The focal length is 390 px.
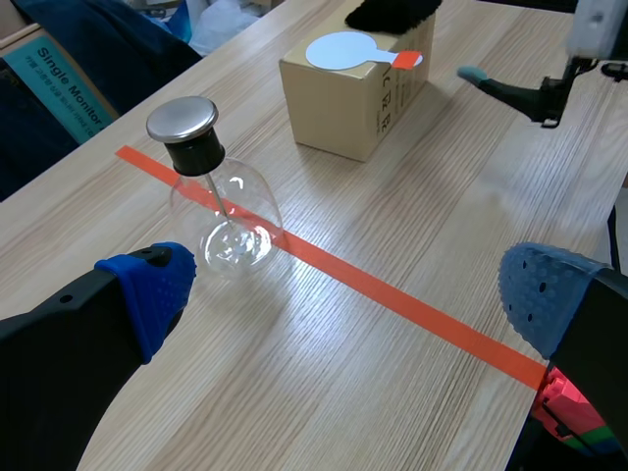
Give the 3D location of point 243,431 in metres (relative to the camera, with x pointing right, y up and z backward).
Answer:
(-0.055, -0.140, -0.286)

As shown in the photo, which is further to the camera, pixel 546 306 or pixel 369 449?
pixel 369 449

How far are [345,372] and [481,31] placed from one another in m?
0.516

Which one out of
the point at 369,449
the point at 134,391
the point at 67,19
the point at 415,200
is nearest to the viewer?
the point at 369,449

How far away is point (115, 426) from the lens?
11.84 inches

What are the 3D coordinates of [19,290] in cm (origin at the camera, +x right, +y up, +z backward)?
(-30.7, -4.8, -39.2)

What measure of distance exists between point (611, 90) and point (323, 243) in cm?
38.2

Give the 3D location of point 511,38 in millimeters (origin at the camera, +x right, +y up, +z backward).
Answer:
(267, 283, -524)

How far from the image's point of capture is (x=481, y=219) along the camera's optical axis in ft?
1.194

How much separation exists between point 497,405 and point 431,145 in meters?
0.275

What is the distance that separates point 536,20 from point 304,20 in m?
0.350

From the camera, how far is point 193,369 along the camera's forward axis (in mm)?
319

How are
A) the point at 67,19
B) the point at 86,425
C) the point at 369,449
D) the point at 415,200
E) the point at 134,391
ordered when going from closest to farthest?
the point at 86,425 < the point at 369,449 < the point at 134,391 < the point at 415,200 < the point at 67,19

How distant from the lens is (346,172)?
0.424 metres

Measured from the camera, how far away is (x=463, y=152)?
16.40 inches

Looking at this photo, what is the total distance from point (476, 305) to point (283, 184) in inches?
9.15

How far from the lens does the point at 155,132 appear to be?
9.98 inches

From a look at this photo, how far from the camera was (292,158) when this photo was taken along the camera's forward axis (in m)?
0.449

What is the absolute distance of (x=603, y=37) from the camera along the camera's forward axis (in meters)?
0.229

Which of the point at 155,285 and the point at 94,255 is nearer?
the point at 155,285

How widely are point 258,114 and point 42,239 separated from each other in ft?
0.969

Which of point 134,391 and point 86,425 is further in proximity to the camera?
point 134,391

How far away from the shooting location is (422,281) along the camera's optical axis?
1.103 ft
